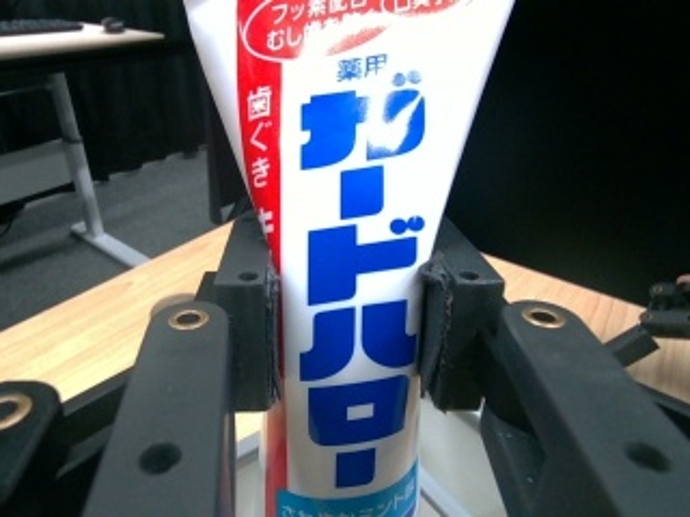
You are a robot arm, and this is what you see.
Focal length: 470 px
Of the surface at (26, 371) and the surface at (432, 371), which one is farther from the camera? surface at (26, 371)
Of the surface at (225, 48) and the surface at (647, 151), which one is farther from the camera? surface at (647, 151)
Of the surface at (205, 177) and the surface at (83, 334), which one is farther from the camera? surface at (205, 177)
